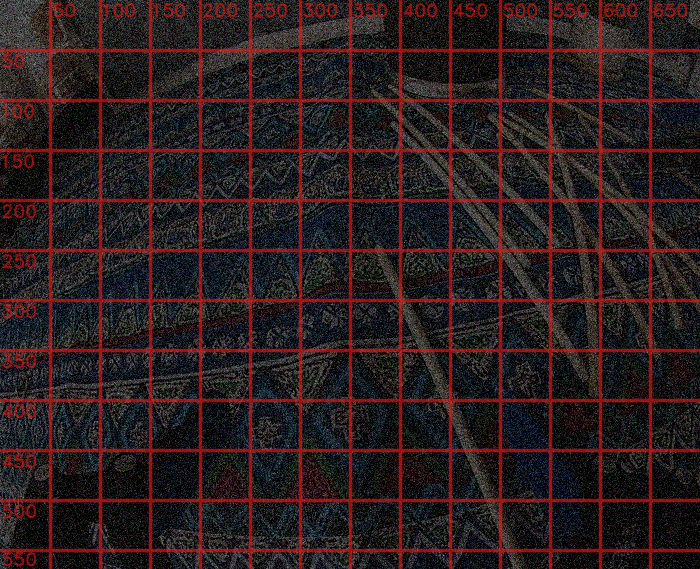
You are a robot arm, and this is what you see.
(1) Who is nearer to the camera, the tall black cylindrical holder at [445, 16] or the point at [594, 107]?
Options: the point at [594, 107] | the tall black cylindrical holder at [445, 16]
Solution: the tall black cylindrical holder at [445, 16]
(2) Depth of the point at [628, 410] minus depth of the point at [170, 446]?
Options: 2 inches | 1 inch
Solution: 1 inch
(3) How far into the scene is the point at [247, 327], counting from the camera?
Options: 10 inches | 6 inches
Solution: 6 inches
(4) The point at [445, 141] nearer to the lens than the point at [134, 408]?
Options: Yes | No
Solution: No
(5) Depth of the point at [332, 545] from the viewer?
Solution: 4 inches
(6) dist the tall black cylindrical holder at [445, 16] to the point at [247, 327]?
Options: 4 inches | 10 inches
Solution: 10 inches
